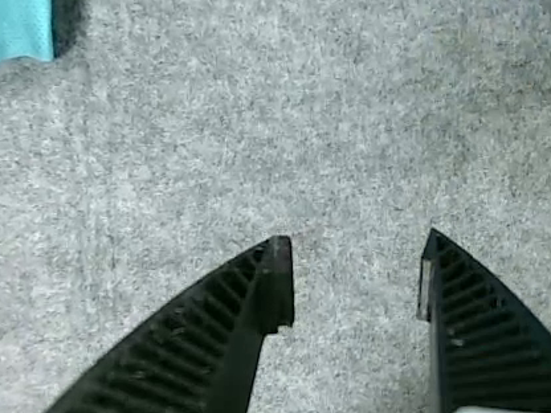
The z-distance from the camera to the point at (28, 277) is 0.22 metres.
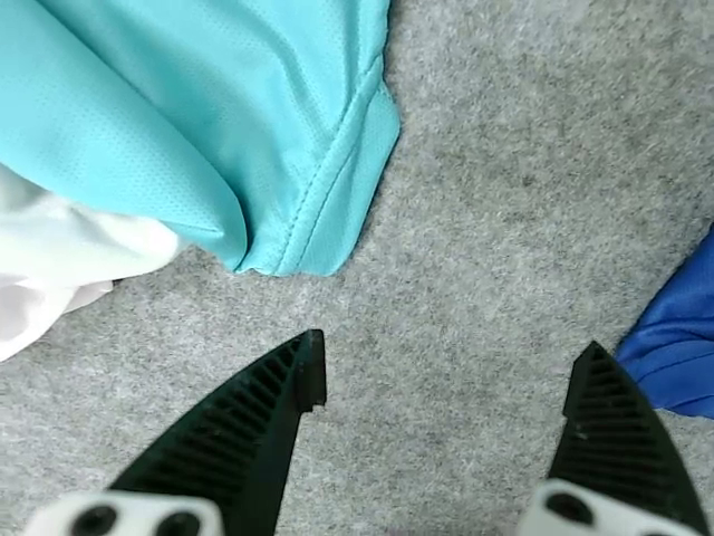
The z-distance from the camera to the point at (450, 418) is 0.23 metres.
